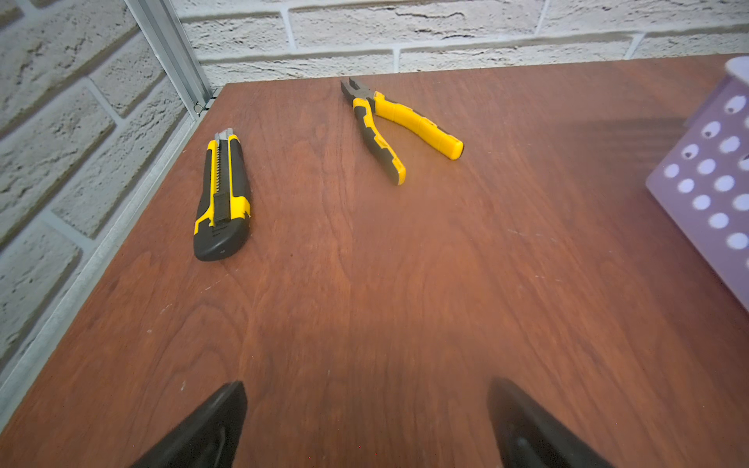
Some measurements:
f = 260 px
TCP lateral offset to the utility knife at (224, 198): Left by 0.115 metres
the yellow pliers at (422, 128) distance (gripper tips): 0.227 metres
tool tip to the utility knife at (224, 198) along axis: 0.137 metres
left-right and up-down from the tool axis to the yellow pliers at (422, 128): Right by 0.052 metres; up by 0.062 metres
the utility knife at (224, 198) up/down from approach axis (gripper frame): Up by 0.021 metres
